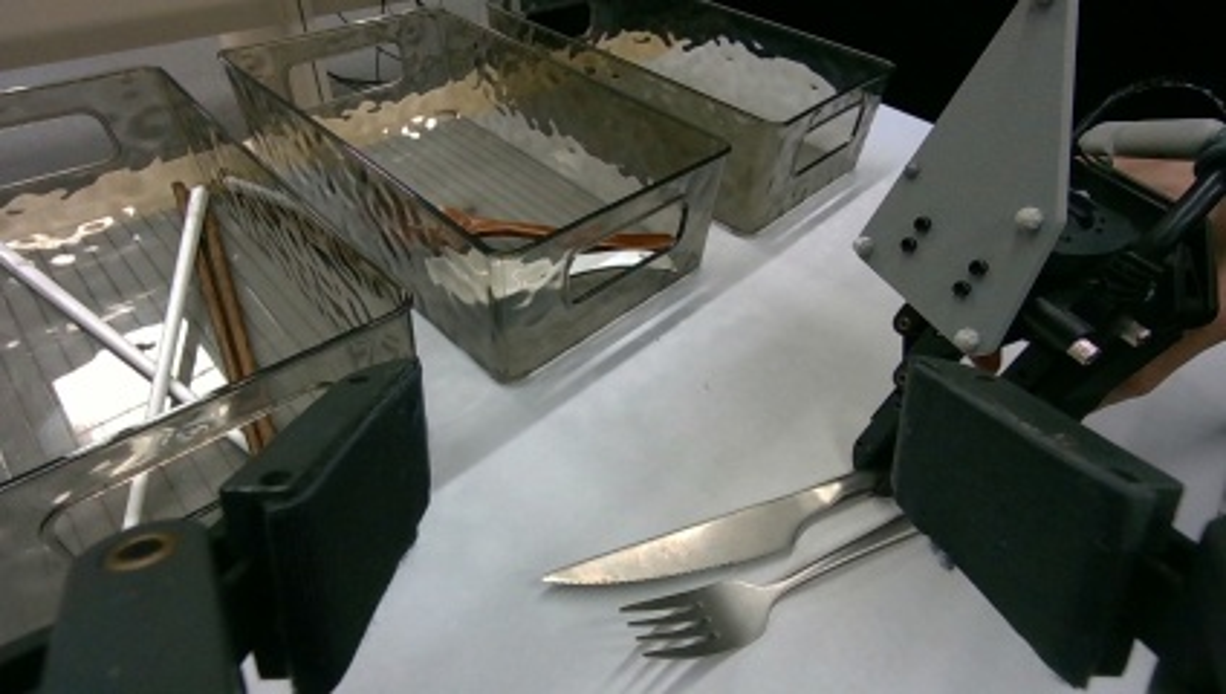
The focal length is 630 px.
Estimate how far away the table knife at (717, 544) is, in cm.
24.7
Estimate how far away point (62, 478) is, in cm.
16.3
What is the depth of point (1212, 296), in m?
0.17
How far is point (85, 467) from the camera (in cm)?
16.5
